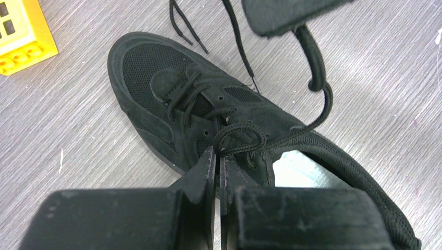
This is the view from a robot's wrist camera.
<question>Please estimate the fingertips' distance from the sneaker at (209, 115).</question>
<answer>2.9 cm</answer>
